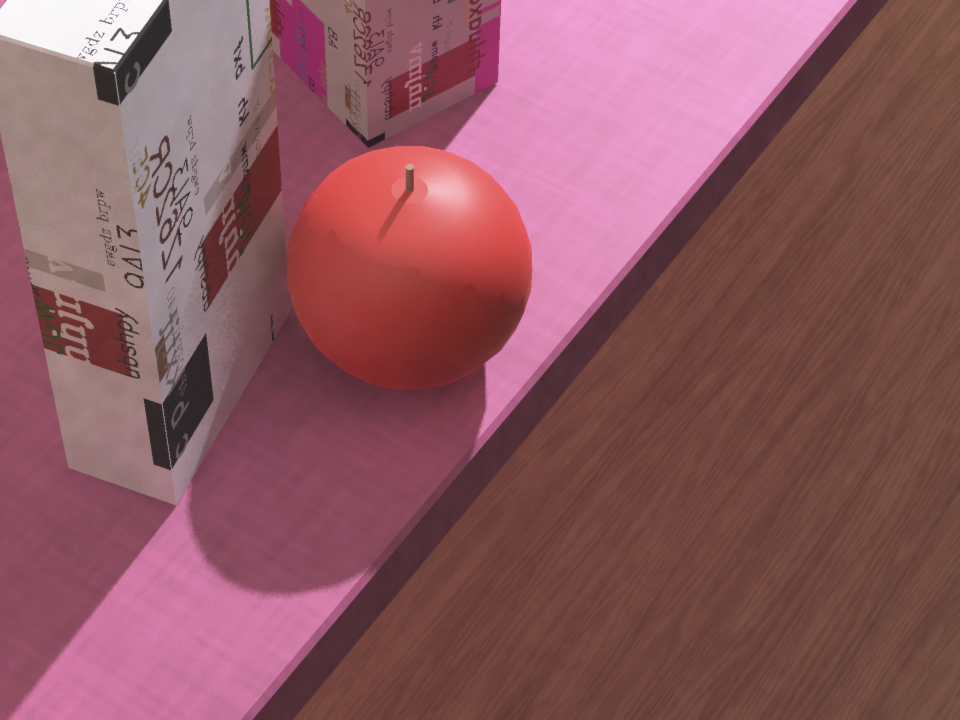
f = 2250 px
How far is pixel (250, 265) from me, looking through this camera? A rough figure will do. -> 0.70m
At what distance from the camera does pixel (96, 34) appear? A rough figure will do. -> 0.56m
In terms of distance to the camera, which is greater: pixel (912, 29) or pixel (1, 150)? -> pixel (912, 29)
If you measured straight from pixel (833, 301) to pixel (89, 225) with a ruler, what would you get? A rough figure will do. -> 1.27m
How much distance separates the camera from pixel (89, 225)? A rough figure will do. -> 0.61m
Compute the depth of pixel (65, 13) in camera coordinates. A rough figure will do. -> 0.57m
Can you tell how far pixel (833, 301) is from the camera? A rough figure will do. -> 1.81m
